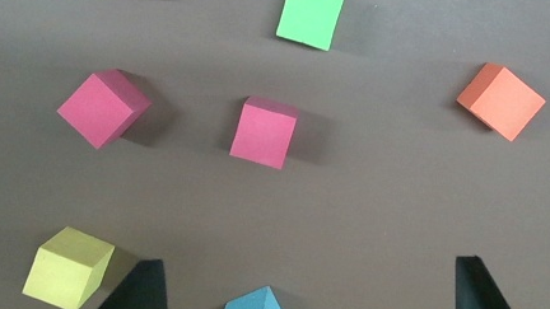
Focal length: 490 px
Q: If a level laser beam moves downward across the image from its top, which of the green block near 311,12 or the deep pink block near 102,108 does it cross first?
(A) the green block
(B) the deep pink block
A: A
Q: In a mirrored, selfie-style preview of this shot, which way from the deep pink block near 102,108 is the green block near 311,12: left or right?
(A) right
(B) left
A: B
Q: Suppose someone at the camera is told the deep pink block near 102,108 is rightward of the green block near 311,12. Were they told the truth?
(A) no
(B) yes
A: A
